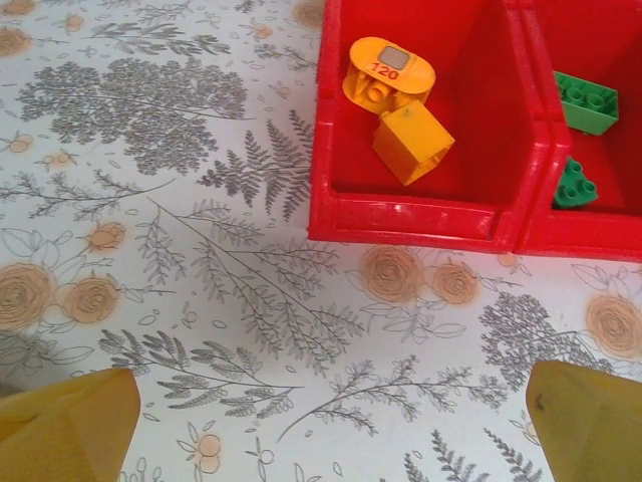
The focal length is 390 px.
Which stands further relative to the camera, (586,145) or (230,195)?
(586,145)

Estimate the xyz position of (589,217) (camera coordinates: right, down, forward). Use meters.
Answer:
(0.152, -0.014, 0.221)

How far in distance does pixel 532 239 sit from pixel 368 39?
6.97 inches

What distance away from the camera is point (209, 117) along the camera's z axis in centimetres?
28.0

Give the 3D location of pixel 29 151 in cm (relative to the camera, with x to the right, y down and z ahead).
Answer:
(-19.4, -6.0, 25.4)

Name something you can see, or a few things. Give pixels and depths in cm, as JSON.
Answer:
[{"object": "tray", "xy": [421, 216], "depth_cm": 21.8}]

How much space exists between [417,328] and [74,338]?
19.3cm

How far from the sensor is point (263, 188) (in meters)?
0.260

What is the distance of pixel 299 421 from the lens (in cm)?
20.5

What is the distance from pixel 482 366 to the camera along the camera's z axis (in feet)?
0.744

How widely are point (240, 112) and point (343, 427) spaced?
21.9 cm

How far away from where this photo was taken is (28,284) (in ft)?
0.720

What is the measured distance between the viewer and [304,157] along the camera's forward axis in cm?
27.4

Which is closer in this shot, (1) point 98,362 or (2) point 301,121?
(1) point 98,362

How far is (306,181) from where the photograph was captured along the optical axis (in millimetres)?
266

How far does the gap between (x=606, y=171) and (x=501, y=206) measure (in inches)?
5.47

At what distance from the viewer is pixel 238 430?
0.658 feet

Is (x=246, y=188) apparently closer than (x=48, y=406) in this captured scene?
No
